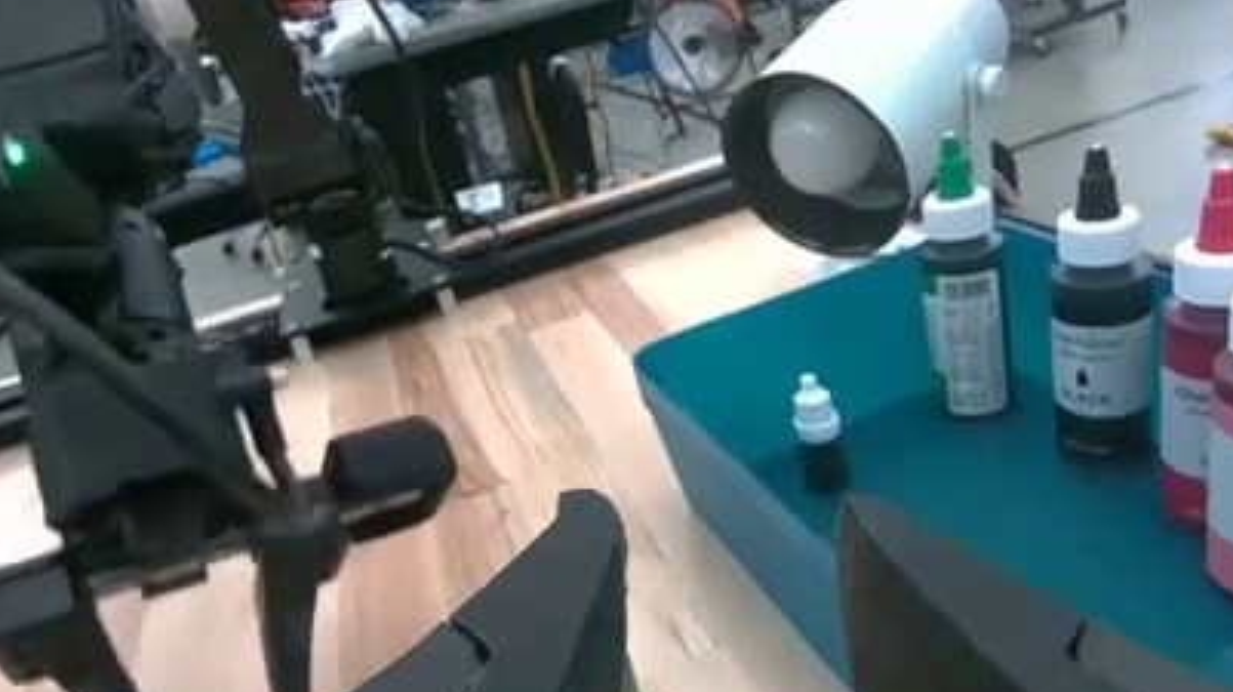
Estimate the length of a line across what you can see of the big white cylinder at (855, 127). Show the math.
Physical size ≈ 17.5 cm
Endpoints: (748, 205), (1004, 19)
Apparent size = sqrt((1004 - 748)^2 + (205 - 19)^2) = 316 px
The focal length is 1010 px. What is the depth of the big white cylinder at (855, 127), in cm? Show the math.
Distance from the camera = focal length * physical size / apparent size = 1010 * 17.5 / 316 = 55.9 cm
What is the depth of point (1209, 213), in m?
0.31
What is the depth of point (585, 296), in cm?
69.3
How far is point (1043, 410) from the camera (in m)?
0.43
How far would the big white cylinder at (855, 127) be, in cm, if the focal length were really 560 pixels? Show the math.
Distance from the camera = focal length * physical size / apparent size = 560 * 17.5 / 316 = 31.0 cm
